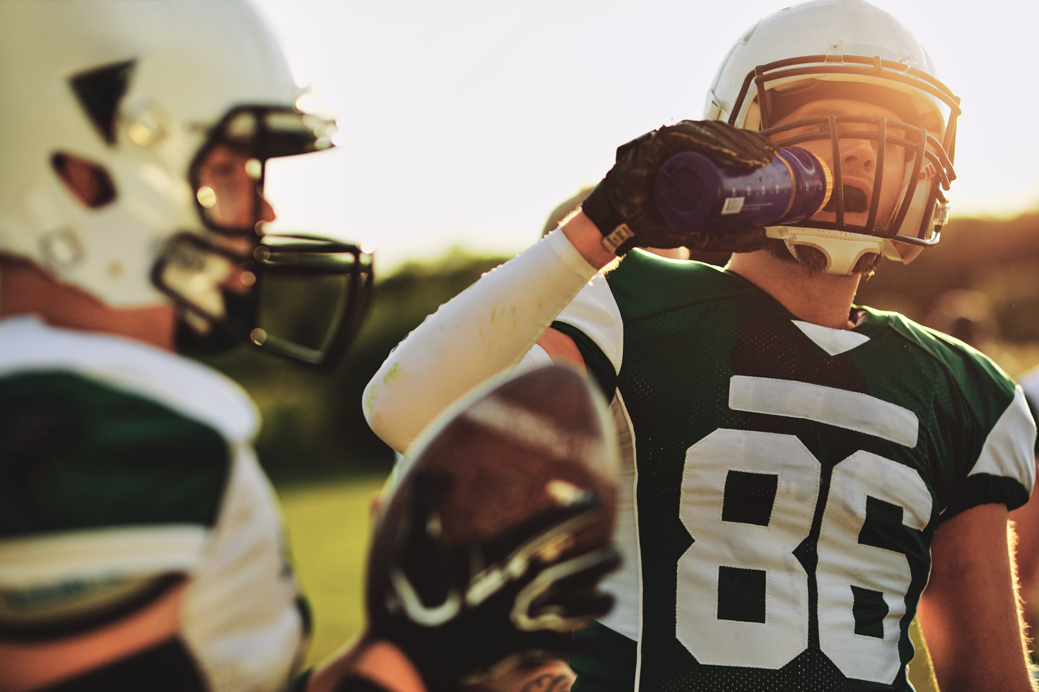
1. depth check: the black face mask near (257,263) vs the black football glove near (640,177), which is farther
the black football glove
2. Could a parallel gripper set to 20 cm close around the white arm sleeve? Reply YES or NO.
YES
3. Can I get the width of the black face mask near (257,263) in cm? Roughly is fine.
18 cm
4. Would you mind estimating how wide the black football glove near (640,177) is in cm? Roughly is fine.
12 cm
